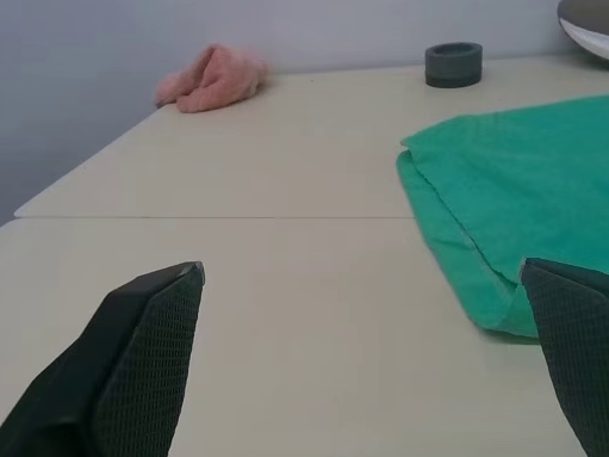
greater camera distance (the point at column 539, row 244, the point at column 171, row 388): point at column 539, row 244
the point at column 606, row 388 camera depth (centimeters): 7
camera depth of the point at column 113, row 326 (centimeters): 7
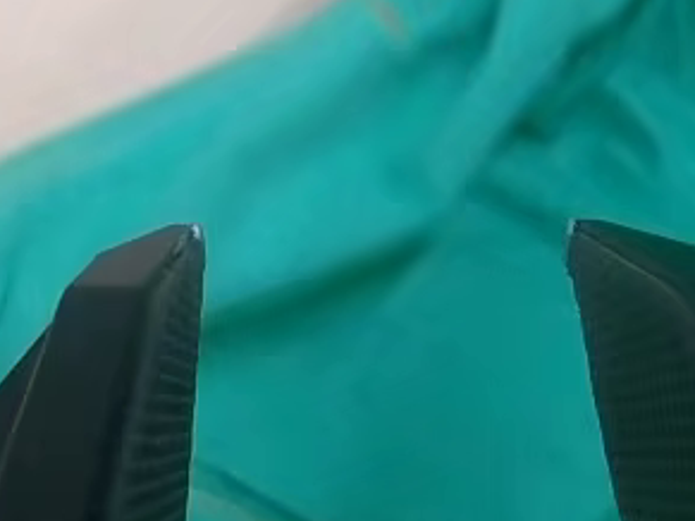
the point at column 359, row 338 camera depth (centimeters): 20
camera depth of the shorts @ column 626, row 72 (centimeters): 24
